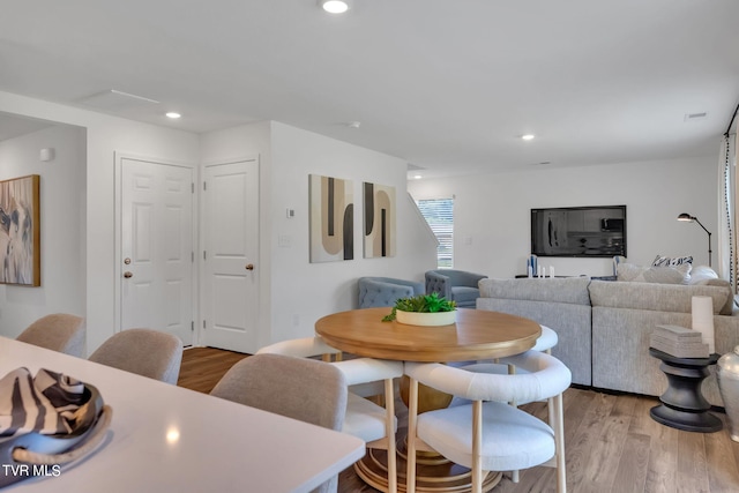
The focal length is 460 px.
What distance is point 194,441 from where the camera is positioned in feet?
2.62

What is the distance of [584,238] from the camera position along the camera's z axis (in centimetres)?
725

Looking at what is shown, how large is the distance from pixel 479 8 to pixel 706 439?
2724 mm

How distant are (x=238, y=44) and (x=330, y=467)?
2667mm

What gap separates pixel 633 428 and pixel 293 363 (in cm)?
255

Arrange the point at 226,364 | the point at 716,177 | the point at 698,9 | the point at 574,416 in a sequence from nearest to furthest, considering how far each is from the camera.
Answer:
the point at 698,9 → the point at 574,416 → the point at 226,364 → the point at 716,177

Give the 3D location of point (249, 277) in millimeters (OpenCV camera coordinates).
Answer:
(-1203, 314, 4594)

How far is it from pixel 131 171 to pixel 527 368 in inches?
157

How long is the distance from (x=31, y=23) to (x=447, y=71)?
2491 mm

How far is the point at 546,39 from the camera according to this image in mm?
2713

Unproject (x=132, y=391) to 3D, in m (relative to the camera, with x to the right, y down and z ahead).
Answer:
(-0.55, 0.34, 1.06)

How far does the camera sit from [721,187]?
202 inches

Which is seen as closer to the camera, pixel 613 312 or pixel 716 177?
pixel 613 312

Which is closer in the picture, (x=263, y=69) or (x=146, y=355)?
(x=146, y=355)

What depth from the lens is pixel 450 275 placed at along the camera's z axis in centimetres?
688

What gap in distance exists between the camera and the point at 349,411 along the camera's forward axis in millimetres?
1870

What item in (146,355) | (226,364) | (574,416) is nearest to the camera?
(146,355)

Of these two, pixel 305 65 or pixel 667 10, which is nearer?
pixel 667 10

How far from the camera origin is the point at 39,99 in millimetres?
3779

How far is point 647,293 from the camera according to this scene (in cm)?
328

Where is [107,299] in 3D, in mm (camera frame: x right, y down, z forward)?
(-2392, 486, 4176)

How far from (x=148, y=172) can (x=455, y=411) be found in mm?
3914

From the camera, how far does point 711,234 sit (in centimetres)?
647
